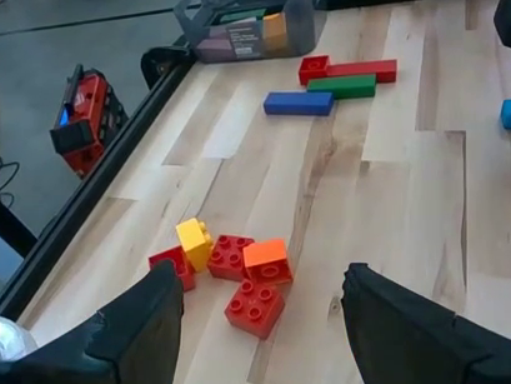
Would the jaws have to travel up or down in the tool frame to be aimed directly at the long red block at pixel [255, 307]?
In gripper coordinates, the vertical direction toward the long red block at pixel [255, 307] is down.

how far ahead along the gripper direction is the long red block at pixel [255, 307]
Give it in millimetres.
Estimated 151 millimetres.

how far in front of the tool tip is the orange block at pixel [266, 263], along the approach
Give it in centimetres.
I'd say 17.4 centimetres.

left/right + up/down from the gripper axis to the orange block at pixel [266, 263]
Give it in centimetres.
The in-plane displacement from the gripper axis to the orange block at pixel [266, 263] amounts to 1.9 centimetres right and 8.6 centimetres down.

